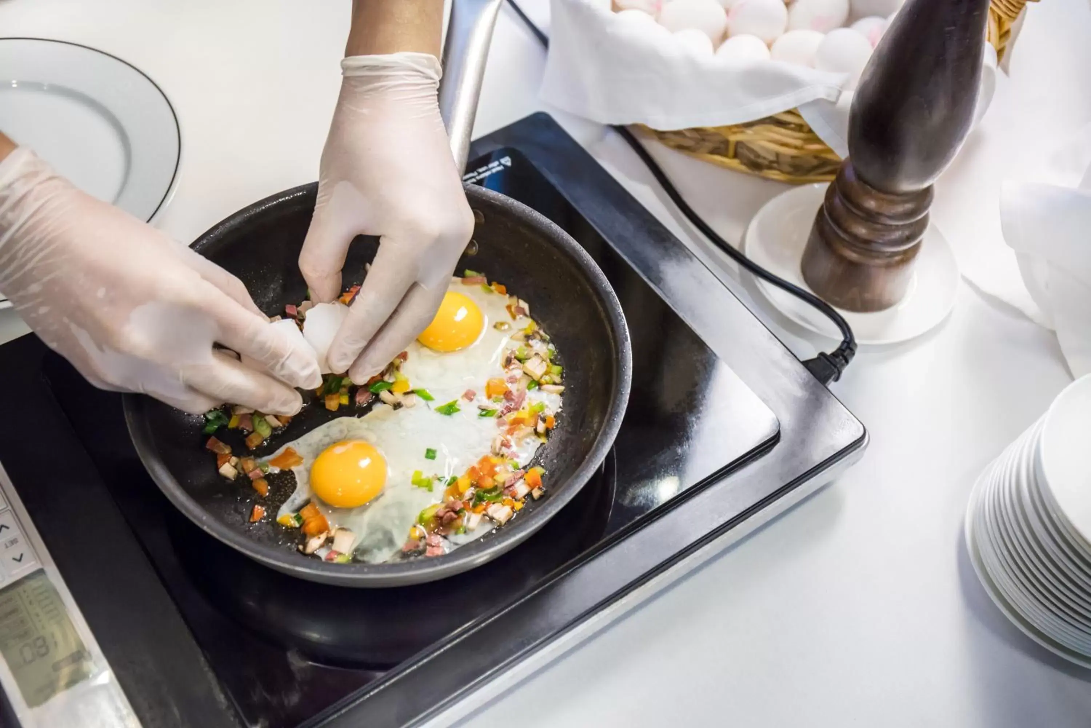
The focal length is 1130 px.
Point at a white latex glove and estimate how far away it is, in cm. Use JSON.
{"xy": [387, 204], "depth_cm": 58.4}
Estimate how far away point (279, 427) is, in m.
0.65
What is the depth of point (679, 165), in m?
0.79
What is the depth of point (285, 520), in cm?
61.4
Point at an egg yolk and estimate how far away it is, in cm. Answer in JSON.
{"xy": [348, 474], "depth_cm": 60.8}
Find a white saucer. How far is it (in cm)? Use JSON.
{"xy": [874, 329], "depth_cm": 70.3}
